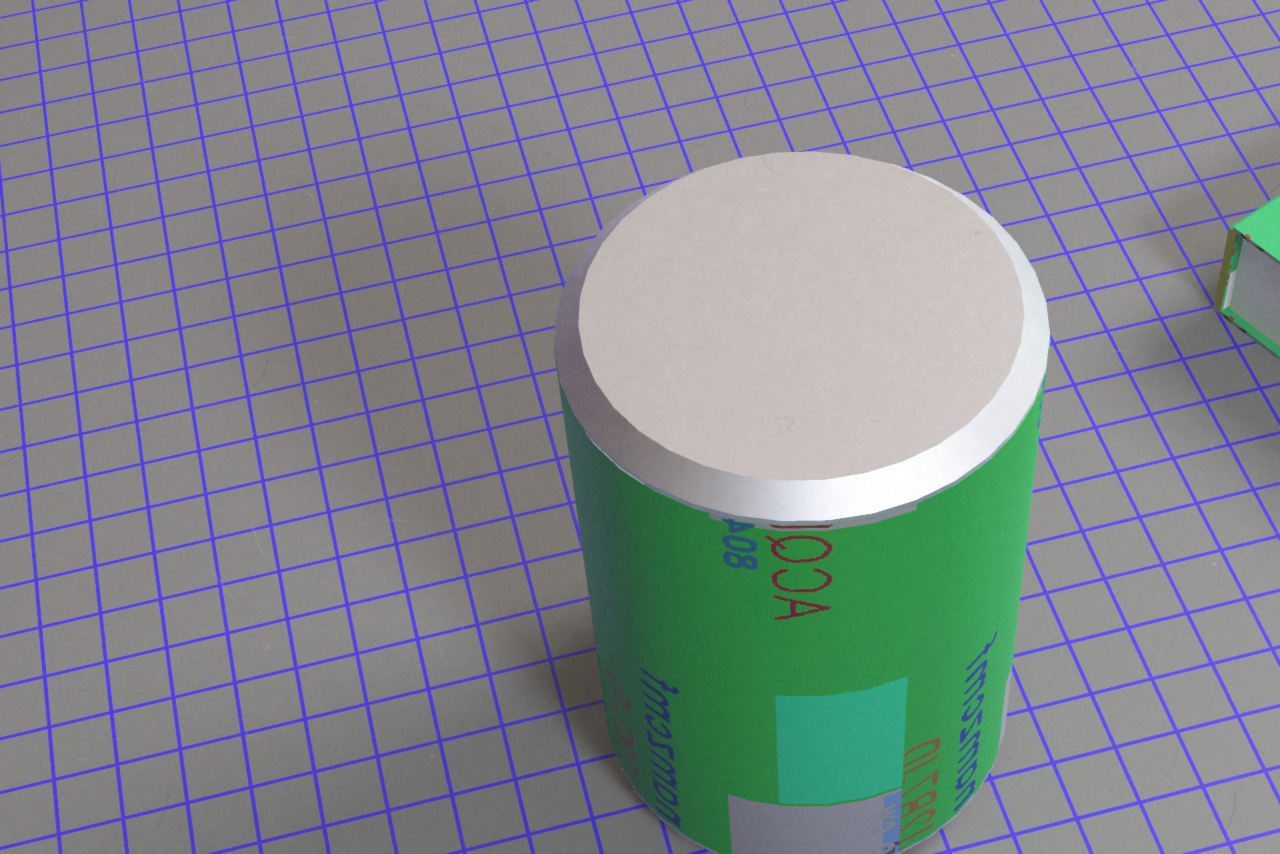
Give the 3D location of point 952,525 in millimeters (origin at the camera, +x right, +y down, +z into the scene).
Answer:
(45, 14, 324)

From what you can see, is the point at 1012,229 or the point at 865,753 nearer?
the point at 865,753

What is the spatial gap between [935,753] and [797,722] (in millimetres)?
31

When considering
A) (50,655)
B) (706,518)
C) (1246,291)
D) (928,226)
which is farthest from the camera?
(1246,291)

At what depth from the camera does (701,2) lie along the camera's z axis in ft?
1.795

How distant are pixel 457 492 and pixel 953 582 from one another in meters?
0.146

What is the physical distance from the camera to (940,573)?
0.332 m

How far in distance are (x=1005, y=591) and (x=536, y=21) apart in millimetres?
243

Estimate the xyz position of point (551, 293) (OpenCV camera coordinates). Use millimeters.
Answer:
(-19, -29, 489)

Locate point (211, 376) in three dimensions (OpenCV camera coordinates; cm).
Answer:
(-9.2, -1.1, 48.0)

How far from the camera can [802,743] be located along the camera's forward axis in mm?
358

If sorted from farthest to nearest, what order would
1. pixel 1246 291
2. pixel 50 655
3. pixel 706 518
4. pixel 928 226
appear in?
pixel 1246 291, pixel 50 655, pixel 928 226, pixel 706 518

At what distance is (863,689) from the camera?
348 millimetres

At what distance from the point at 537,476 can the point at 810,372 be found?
141 mm

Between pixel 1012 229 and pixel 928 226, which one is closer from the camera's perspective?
pixel 928 226

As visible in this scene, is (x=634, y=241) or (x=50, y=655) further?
(x=50, y=655)

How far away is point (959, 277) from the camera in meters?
0.335

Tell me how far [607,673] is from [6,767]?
12.1 centimetres

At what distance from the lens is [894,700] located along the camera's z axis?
0.353 metres

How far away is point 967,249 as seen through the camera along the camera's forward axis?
338 millimetres

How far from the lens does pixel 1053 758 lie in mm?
407

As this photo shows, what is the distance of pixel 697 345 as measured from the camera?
330 millimetres

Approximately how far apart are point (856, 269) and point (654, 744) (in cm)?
9.3
